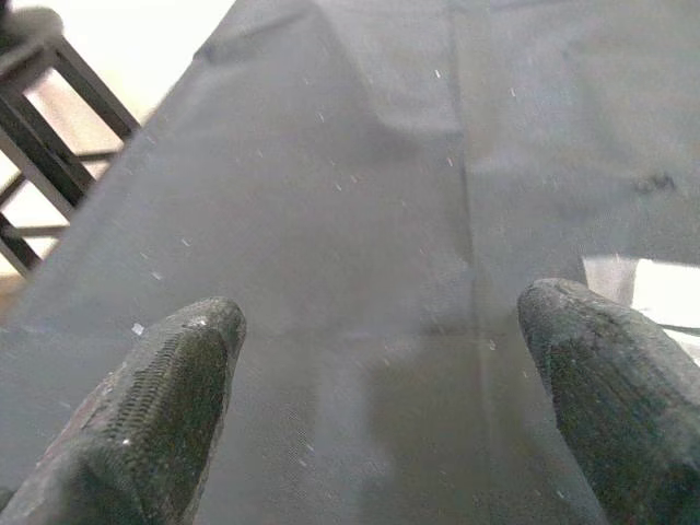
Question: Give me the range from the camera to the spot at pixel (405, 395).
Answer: 5.7 in.

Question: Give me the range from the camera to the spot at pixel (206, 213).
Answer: 8.9 in.

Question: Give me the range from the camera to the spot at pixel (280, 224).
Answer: 8.2 in.

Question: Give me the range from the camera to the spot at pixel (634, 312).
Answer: 2.9 in.

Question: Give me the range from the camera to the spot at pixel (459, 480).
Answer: 4.9 in.

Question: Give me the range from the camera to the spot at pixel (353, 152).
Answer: 8.9 in.

